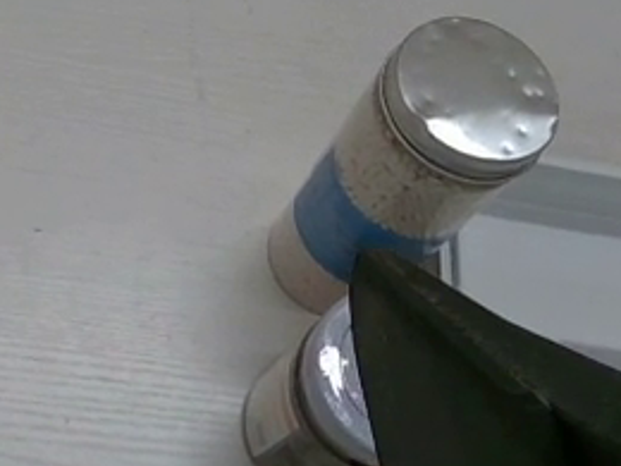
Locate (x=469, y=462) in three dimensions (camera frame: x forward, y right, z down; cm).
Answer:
(10.5, 1.6, 2.4)

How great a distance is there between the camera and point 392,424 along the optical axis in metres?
0.133

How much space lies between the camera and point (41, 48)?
0.445 m

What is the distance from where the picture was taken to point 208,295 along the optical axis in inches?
16.63

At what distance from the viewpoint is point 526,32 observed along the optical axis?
54.5 centimetres

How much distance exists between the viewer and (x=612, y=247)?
1.608ft

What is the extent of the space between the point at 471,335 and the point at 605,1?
0.509 meters

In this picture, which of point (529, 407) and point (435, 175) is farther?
point (435, 175)

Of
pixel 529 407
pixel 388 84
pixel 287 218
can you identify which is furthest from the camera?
pixel 287 218

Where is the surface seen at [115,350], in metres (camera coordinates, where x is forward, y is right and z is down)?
(0.398, -0.083, 0.050)

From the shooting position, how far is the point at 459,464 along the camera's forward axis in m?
0.108

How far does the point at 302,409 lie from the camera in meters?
0.335

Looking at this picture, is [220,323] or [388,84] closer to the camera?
[388,84]

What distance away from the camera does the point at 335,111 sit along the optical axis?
0.484 meters

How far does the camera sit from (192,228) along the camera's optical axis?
0.432 m

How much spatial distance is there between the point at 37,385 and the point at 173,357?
0.060m

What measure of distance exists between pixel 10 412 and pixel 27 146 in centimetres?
12.4

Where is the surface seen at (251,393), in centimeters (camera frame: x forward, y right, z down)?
(40.0, -2.5, 6.6)

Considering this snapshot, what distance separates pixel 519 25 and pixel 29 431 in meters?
0.346

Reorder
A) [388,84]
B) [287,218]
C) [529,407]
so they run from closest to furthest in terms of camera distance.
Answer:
[529,407] → [388,84] → [287,218]

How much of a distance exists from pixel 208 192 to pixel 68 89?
0.279 ft

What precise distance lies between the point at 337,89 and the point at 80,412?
212mm
